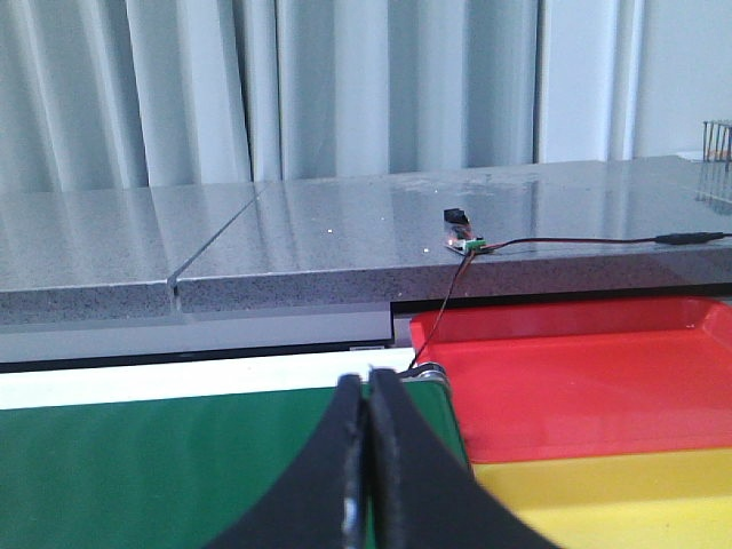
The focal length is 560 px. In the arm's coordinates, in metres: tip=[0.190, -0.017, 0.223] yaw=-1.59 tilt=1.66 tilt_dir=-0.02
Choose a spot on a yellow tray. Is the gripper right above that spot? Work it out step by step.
Yellow tray: at (618, 498)
Spot straight below the gripper: below the image
Offset right in the image ≈ 0.150 m
Offset up in the image ≈ 0.215 m
Image right, in the arm's axes = (cos(yaw), sin(yaw)) = (cos(-1.59), sin(-1.59)) = (-0.019, -1.000)
Image up, in the arm's axes = (-sin(yaw), cos(yaw)) = (1.000, -0.019)
Move = offset right × image right + offset up × image up = 0.150 × (-0.019, -1.000) + 0.215 × (1.000, -0.019) = (0.212, -0.154) m
New position = tip + move = (0.190, -0.017) + (0.212, -0.154) = (0.402, -0.171) m
Distance to move = √(0.212² + (-0.154)²) = 0.262 m
Lined up (within 0.02 m)? 0.262 ≥ 0.02, so no
